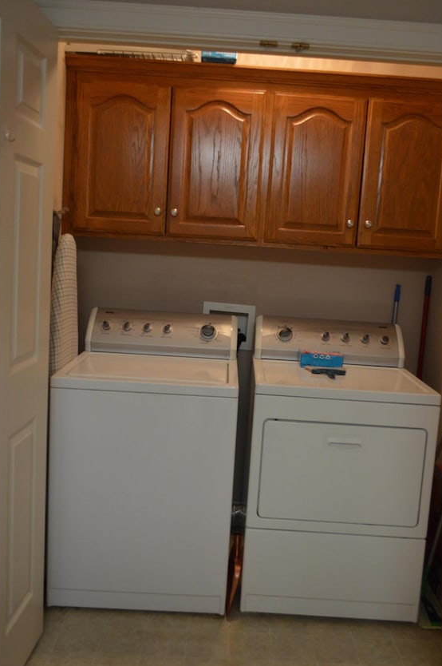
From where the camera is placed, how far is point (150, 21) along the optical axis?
1.70 m

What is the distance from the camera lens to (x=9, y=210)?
1519mm

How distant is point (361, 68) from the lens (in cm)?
273

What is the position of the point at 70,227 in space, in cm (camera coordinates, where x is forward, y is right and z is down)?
(255, -68, -48)

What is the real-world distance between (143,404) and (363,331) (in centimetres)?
114

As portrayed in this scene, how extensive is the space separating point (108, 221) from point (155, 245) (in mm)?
386

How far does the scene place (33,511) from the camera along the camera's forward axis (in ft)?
6.14

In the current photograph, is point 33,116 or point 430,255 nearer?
point 33,116

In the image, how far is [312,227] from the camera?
255cm

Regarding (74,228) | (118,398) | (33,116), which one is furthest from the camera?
(74,228)

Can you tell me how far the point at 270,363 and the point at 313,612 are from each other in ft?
3.23

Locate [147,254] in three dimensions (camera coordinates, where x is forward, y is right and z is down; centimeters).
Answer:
(289, -37, -40)

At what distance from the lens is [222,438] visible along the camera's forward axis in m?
2.07

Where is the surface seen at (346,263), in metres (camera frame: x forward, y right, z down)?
(2.90, 0.65, -0.36)

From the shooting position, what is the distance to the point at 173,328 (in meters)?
2.59

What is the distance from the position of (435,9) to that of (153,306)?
1.80 meters

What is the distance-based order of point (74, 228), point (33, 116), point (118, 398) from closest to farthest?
1. point (33, 116)
2. point (118, 398)
3. point (74, 228)

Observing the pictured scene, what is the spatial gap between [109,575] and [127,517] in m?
0.24

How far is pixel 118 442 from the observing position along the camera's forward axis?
81.6 inches

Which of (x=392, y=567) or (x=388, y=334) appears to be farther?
(x=388, y=334)

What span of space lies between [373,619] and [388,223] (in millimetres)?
1634

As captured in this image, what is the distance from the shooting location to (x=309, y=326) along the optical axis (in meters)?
2.66

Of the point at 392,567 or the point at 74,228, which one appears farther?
the point at 74,228
